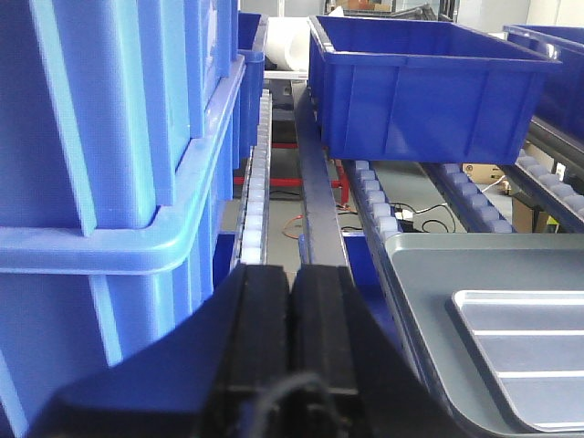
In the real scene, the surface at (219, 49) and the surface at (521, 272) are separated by 40.2 centimetres, point to point.
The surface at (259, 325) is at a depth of 8.9 centimetres.
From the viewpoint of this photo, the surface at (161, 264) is 21.5 centimetres away.
